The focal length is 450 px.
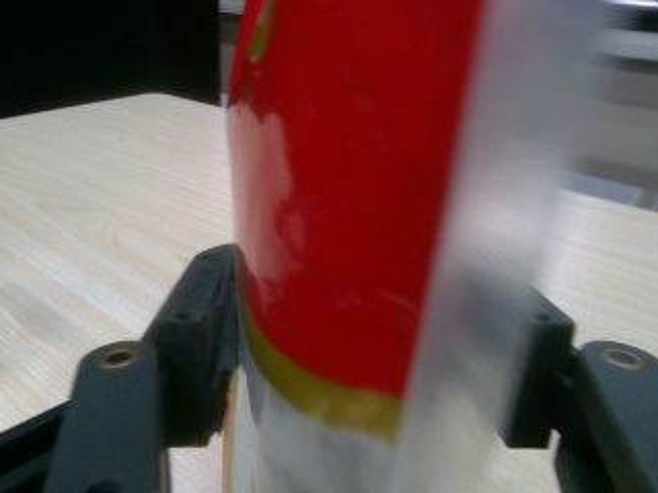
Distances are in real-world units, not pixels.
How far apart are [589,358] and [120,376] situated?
0.069 metres

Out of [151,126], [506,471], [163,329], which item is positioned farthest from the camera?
[151,126]

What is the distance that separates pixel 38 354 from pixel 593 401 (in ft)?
0.824

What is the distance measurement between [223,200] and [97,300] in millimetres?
159

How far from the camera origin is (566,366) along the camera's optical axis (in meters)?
0.077

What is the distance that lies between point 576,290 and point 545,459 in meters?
0.151

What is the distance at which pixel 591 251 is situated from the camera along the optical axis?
36.7 centimetres

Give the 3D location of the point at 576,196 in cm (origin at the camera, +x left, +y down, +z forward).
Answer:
(-24.7, -5.1, 46.3)

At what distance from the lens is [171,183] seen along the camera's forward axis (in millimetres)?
417

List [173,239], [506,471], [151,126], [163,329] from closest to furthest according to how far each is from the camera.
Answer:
[163,329] → [506,471] → [173,239] → [151,126]

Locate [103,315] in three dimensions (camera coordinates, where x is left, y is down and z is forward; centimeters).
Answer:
(13.3, 4.1, 25.4)

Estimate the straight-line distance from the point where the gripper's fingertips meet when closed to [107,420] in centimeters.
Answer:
6.8

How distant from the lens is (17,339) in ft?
0.760

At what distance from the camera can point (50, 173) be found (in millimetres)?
419

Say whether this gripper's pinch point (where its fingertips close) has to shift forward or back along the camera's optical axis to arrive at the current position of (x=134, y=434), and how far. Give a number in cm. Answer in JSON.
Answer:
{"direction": "back", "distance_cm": 6.2}

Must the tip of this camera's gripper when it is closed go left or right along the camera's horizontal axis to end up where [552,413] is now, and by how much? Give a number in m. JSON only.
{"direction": "right", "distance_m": 0.036}

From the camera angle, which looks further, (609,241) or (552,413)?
(609,241)

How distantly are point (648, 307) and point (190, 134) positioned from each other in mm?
485

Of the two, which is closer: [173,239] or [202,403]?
[202,403]

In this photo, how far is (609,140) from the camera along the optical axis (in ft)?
3.950

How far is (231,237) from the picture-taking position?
1.123ft

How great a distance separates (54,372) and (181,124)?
43.4cm

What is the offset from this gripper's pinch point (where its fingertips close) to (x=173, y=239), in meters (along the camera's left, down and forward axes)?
(0.120, -0.012, 0.220)

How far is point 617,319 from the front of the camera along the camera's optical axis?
0.294 m

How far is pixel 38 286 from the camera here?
0.272 meters

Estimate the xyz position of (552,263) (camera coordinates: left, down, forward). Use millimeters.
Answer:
(-167, 13, 346)
